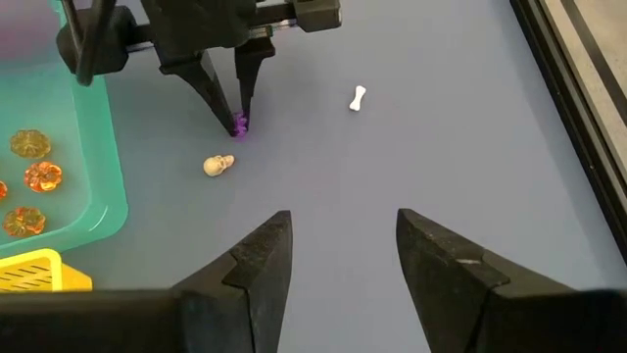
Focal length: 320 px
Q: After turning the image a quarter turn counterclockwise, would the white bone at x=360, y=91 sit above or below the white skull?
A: above
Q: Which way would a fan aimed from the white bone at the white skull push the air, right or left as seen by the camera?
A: left
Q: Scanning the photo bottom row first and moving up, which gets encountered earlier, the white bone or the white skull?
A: the white skull
